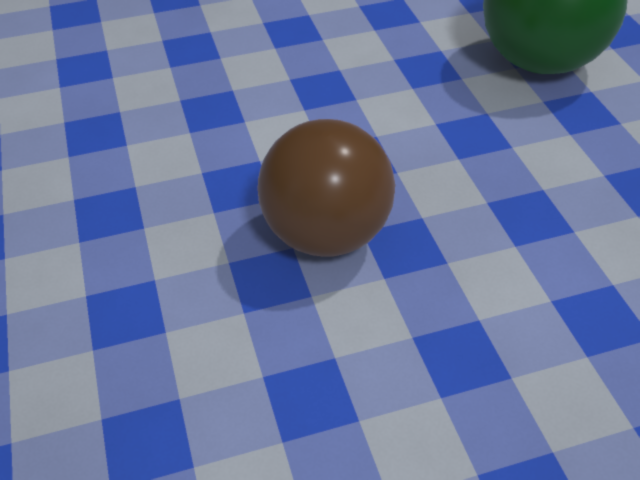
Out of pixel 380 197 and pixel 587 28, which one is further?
pixel 587 28

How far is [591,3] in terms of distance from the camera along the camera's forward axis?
261 mm

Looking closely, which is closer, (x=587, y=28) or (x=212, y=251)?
(x=212, y=251)

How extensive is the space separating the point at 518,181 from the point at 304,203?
0.085 meters

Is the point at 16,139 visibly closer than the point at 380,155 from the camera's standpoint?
No

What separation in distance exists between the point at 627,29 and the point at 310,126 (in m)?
0.172

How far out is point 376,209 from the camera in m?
0.214

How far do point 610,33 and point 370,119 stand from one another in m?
0.088

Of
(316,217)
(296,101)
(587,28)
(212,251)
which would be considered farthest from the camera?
(296,101)

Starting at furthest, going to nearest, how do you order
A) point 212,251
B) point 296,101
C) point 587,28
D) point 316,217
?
point 296,101 > point 587,28 > point 212,251 > point 316,217

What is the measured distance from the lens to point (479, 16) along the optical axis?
0.326m

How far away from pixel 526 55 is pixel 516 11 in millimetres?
17

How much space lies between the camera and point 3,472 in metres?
0.189

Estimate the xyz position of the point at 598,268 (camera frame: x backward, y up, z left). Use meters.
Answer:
(-0.230, -0.008, -0.082)

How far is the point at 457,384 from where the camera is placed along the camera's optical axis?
0.204 m

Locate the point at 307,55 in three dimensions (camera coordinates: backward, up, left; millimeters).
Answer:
(-309, 73, 5)

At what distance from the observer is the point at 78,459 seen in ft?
0.626

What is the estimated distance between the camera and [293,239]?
0.217 m

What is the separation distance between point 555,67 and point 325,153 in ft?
0.379

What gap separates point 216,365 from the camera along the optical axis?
0.209 meters

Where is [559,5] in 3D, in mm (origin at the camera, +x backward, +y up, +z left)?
(-261, 78, -80)

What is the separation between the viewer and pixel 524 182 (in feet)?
0.841

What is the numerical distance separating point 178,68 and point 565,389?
189 mm
